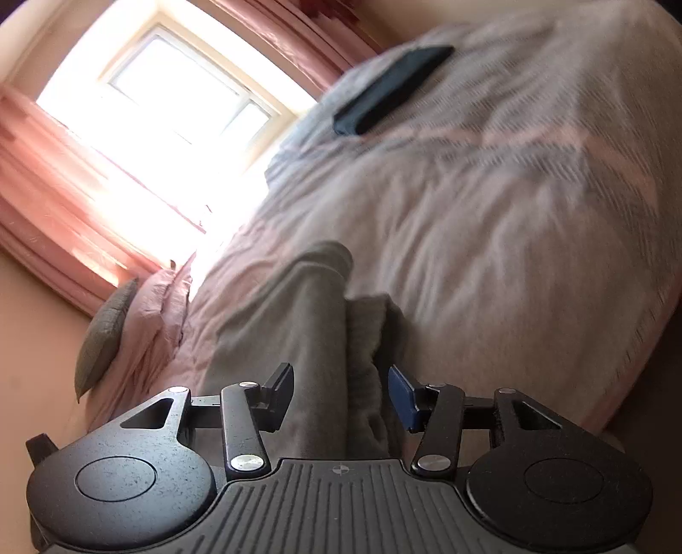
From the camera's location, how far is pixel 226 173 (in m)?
2.557

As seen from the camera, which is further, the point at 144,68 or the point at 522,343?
the point at 144,68

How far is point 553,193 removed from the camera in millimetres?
184

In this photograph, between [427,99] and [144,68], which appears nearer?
[427,99]

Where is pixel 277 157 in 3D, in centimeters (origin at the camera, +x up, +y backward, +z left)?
(57.5, -122.2, 26.1)

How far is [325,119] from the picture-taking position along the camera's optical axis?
985 mm

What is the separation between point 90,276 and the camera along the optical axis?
1659 millimetres

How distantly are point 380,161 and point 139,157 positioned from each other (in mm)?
2528

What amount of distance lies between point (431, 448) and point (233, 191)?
8.836ft

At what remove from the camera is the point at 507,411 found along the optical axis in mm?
74

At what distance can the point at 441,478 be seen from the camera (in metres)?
0.054

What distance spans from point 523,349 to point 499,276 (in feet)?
0.174

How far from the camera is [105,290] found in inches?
68.89

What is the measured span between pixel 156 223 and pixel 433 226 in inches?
76.41

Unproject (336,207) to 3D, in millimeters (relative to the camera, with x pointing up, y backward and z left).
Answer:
(127, -448, 5)

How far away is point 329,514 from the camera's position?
0.045 m

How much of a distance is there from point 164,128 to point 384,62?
2113 mm

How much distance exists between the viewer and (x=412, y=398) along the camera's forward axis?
0.097 m

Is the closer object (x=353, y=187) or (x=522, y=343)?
(x=522, y=343)

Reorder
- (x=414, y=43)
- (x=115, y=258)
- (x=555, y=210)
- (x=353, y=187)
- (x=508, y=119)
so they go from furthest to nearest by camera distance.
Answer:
(x=115, y=258) → (x=414, y=43) → (x=353, y=187) → (x=508, y=119) → (x=555, y=210)

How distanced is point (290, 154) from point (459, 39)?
72.5cm

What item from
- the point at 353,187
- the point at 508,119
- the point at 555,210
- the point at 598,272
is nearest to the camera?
the point at 598,272

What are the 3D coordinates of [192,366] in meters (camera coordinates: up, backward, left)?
(-0.166, -0.677, 0.345)
